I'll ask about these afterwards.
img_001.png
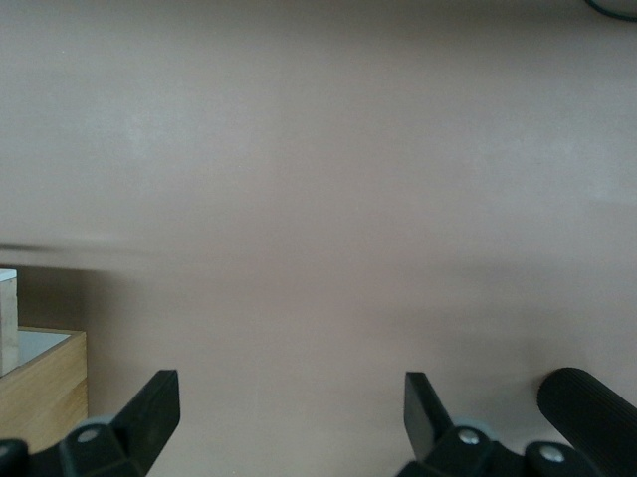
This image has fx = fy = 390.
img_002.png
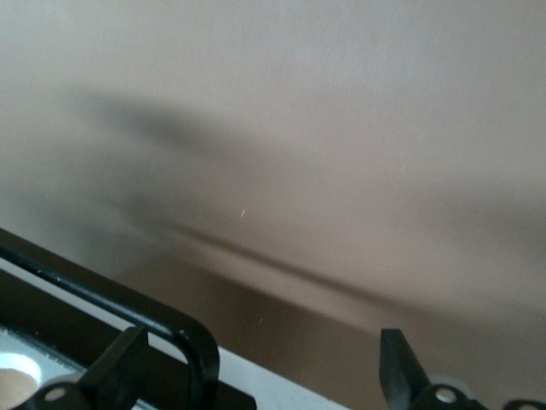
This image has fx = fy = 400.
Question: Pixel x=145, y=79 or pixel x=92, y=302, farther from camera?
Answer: pixel x=145, y=79

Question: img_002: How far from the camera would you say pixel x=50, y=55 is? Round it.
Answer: around 37 cm

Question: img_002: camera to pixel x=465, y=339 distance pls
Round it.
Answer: around 26 cm

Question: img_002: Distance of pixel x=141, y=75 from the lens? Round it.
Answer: around 33 cm

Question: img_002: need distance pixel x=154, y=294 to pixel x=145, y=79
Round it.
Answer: around 19 cm

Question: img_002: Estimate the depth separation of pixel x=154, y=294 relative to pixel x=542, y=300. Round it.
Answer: around 14 cm

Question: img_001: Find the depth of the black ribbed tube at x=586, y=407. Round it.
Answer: around 50 cm

